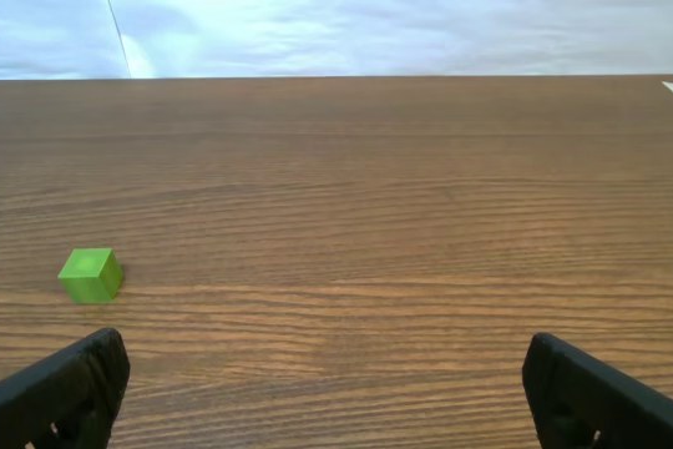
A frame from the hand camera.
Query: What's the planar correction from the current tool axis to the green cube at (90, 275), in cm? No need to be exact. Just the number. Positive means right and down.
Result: -16, 8
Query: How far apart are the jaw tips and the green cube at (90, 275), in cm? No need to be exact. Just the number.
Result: 23
